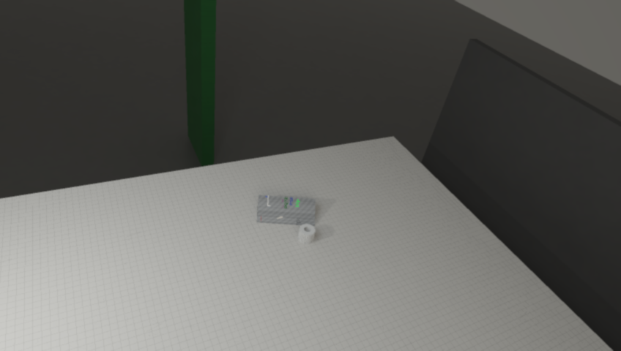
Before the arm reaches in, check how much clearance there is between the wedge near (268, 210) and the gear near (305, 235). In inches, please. 0.7 inches
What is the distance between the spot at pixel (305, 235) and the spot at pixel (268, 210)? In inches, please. 3.5 inches
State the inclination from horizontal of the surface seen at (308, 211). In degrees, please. 33°
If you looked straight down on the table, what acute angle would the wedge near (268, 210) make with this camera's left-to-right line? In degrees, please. 4°
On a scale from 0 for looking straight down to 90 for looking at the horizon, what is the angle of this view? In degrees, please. 52°
